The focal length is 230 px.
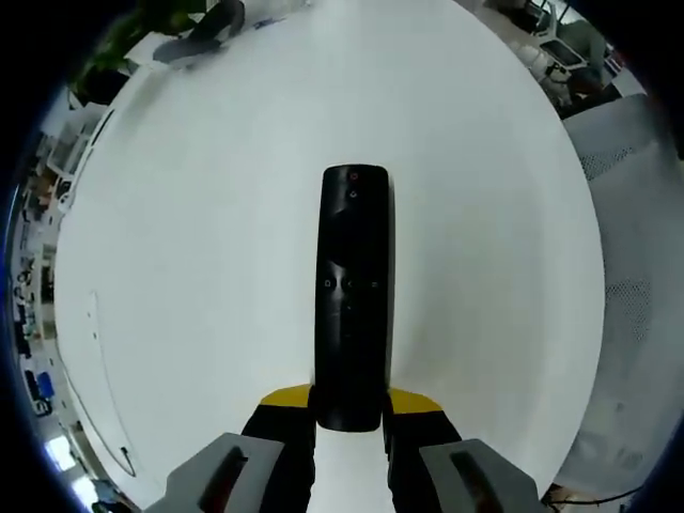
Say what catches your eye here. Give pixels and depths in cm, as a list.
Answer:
- white table (191, 246): 13.5 cm
- remote (355, 294): 10.5 cm

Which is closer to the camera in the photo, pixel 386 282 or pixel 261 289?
pixel 386 282

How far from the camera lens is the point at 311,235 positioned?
12.9 cm

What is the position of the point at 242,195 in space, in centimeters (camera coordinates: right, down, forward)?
(-7.6, -5.5, 13.4)

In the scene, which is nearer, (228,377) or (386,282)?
(386,282)

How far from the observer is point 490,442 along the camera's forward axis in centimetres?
11.2

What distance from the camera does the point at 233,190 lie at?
0.443 feet

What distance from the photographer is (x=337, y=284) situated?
106 millimetres

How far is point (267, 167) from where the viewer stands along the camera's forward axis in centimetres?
13.4

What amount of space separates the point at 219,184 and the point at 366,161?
0.107 m

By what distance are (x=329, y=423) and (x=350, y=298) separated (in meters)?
0.066

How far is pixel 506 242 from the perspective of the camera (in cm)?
12.2

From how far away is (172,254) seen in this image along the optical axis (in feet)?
0.445

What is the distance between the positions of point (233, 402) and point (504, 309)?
19.4 cm

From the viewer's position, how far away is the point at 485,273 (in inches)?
4.79

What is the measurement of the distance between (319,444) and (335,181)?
16.4 cm

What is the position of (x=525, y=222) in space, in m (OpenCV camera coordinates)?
(0.120, -0.037, 0.122)
